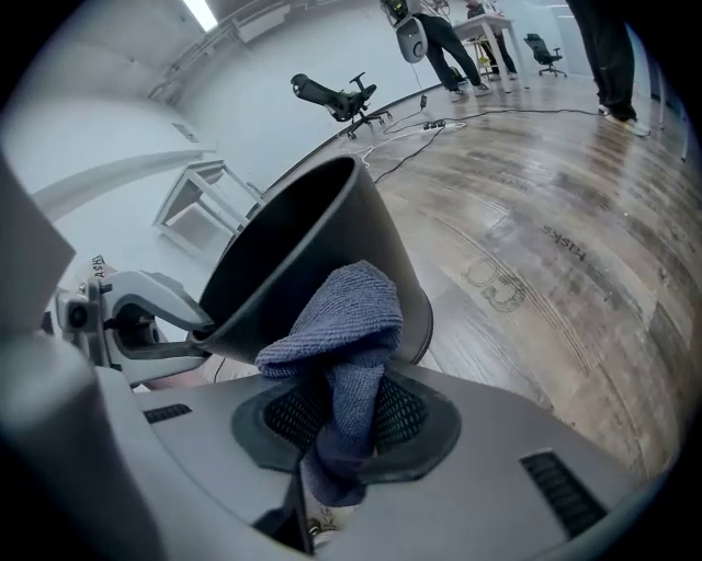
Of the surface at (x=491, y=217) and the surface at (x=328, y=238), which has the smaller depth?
surface at (x=328, y=238)
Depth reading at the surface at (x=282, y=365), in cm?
7.7
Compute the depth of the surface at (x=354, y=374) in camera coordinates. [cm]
7.8
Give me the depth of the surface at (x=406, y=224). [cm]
40.7
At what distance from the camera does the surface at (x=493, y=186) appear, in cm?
31.2
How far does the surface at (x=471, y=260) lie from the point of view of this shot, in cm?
26.6
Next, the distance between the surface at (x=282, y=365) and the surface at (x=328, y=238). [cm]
7.6
